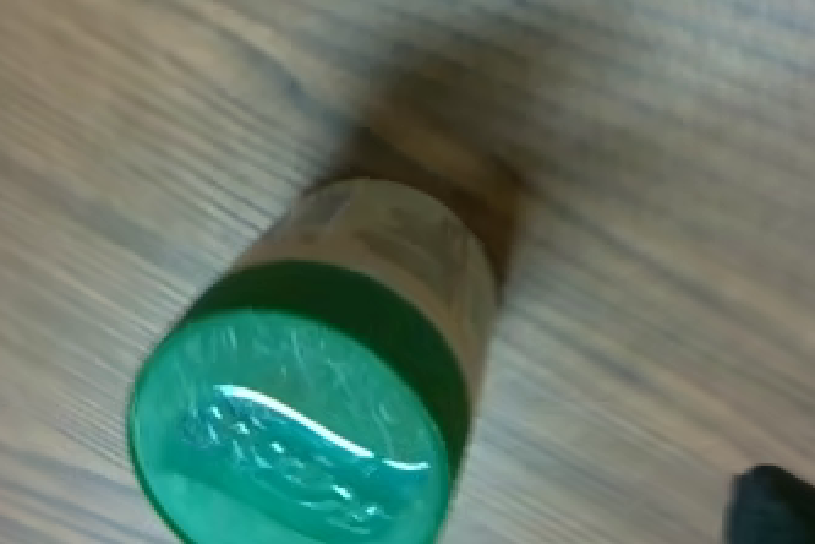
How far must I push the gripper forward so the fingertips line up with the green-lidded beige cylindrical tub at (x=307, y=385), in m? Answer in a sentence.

Moving straight along its axis, the tool tip reaches the level of the green-lidded beige cylindrical tub at (x=307, y=385) after 0.045 m.

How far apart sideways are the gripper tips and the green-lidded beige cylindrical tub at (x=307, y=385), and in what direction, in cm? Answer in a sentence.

Laterally, the green-lidded beige cylindrical tub at (x=307, y=385) lies away from the gripper tips by 1.0 cm to the left.

